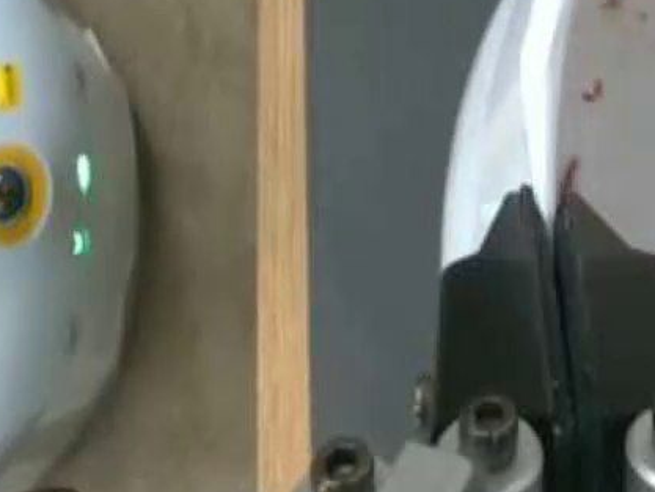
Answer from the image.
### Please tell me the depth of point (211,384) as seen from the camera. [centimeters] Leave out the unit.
118.5

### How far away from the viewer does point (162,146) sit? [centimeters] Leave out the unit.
121.4

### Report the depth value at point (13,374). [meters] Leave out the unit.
0.964

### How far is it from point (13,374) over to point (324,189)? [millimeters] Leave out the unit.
720

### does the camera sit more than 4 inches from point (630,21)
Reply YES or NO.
YES

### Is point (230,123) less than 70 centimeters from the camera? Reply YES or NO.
NO

